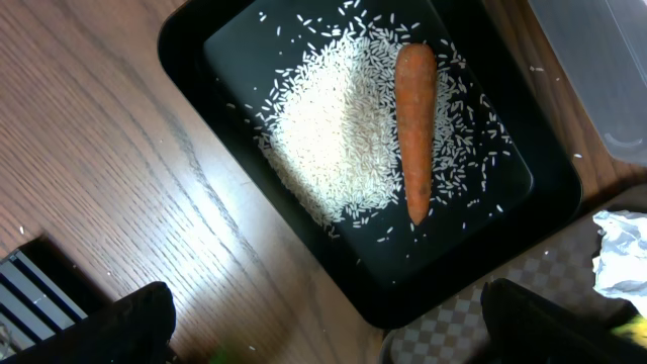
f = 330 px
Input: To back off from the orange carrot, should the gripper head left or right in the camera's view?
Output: left
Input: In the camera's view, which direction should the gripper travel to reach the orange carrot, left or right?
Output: right
